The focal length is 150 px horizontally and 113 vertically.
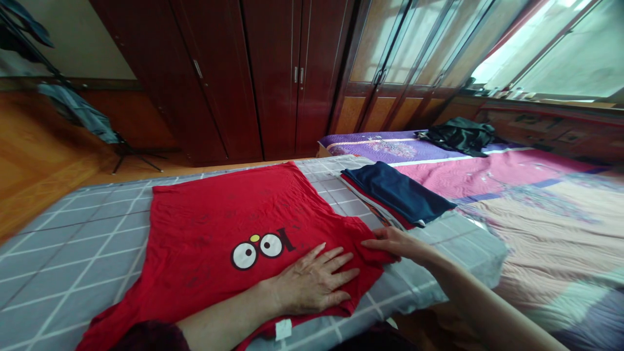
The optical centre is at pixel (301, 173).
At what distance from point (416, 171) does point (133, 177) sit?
8.437 ft

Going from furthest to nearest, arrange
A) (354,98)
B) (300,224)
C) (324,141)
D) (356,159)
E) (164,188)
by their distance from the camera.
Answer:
(354,98) > (324,141) > (356,159) > (164,188) > (300,224)

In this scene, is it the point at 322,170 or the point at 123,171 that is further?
the point at 123,171

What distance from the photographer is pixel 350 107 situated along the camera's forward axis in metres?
1.531

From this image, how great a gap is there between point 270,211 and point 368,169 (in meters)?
0.368

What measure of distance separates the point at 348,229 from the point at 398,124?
81.68 inches

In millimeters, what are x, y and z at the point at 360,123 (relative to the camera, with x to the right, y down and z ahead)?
(668, -748, 1729)

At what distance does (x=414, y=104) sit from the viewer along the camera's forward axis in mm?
1669

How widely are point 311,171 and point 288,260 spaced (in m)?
0.363

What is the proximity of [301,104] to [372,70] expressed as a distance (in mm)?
697

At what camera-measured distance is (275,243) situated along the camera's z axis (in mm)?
321

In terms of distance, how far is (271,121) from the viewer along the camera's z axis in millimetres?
1476

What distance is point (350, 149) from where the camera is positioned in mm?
1123

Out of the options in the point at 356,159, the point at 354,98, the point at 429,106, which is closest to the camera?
the point at 356,159

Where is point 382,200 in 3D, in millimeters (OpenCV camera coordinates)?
(218, 97, 410)

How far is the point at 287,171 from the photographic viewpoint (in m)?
0.549

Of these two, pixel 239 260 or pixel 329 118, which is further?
pixel 329 118

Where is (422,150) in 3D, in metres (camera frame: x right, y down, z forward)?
(0.934, -0.230, 1.176)

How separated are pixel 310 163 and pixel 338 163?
0.117m

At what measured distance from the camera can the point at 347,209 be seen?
0.415 meters

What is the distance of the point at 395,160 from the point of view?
3.405 feet

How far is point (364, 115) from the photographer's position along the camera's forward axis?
1.632 m

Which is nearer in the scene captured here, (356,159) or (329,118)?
(356,159)
